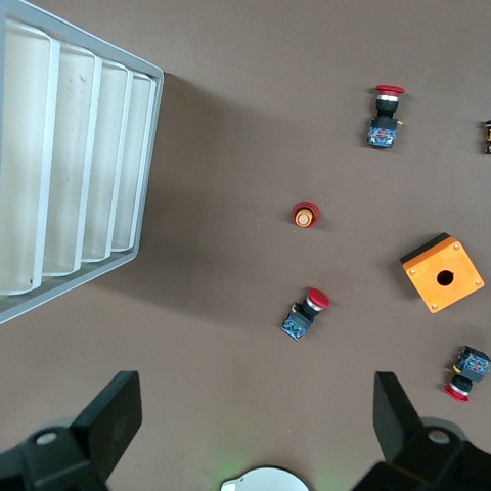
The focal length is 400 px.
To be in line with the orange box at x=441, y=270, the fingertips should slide 0.208 metres to the right.
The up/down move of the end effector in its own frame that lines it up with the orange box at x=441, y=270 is 0.004 metres up.
